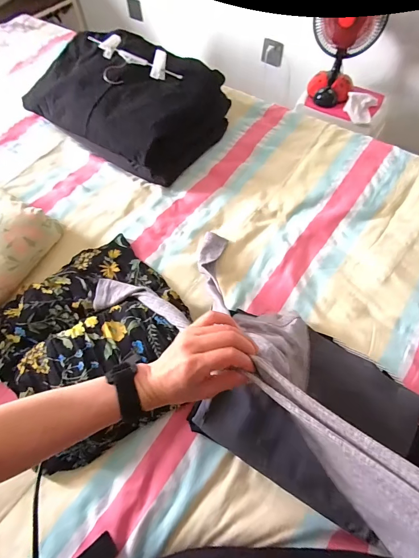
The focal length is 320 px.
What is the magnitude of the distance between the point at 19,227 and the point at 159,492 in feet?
1.81

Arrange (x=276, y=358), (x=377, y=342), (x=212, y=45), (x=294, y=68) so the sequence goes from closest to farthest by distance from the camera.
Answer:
(x=276, y=358), (x=377, y=342), (x=294, y=68), (x=212, y=45)

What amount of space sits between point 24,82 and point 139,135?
0.64 m

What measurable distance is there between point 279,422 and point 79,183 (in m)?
0.71

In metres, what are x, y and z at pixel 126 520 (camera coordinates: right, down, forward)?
(-0.119, 0.345, 0.463)

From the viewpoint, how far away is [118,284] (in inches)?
24.41

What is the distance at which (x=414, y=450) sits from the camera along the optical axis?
500 mm

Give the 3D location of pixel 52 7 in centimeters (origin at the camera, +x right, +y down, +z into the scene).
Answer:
(-87.7, -151.3, 181.1)

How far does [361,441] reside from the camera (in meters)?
0.26

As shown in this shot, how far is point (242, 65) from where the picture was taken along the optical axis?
5.213 ft

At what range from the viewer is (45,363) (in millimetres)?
537

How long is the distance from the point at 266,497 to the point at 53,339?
0.41 m

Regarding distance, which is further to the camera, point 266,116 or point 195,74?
point 266,116

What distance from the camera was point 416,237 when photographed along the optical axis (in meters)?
0.67

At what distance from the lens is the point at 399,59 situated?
3.848ft

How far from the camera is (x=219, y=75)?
830 millimetres

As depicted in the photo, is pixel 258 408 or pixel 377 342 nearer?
pixel 258 408

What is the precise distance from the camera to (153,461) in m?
0.50

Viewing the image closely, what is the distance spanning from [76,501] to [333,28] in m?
1.40

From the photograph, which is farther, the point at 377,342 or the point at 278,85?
the point at 278,85

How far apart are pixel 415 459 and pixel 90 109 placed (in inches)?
37.77

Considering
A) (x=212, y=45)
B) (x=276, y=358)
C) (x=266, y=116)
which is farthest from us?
(x=212, y=45)

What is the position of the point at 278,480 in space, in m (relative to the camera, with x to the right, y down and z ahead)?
(0.099, 0.287, 0.461)
